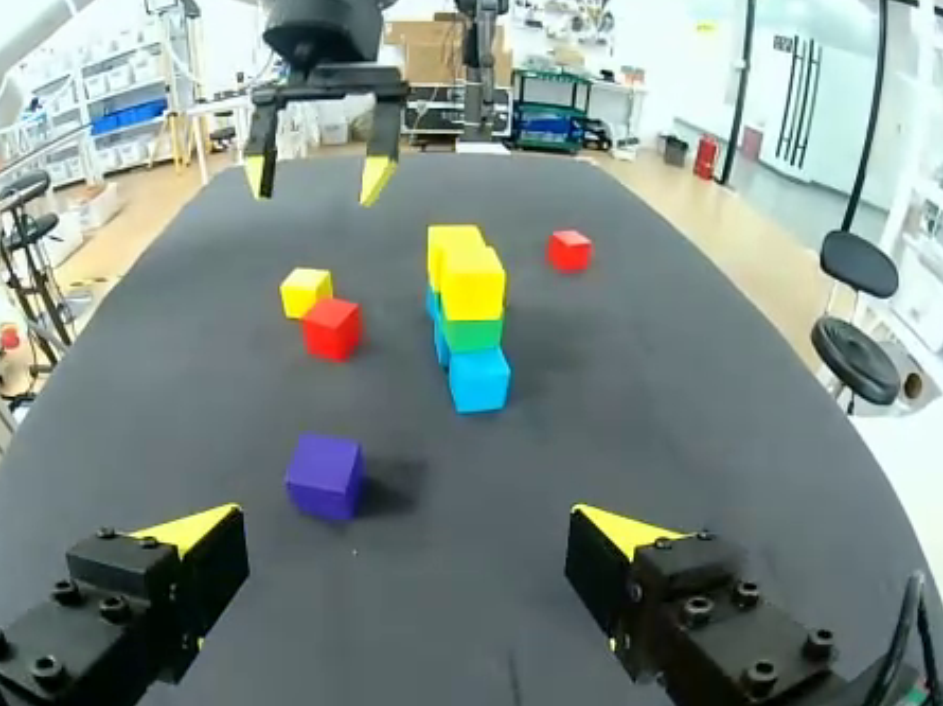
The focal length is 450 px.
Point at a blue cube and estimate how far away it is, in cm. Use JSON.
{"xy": [482, 372], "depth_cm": 25.6}
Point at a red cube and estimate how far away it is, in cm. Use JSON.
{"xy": [331, 327], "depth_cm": 28.8}
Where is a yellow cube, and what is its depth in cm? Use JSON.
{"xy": [473, 270], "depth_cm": 22.5}
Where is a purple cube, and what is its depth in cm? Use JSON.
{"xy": [327, 465], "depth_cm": 20.3}
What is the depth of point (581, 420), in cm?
26.6
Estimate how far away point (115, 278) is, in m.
1.934
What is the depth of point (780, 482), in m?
0.217
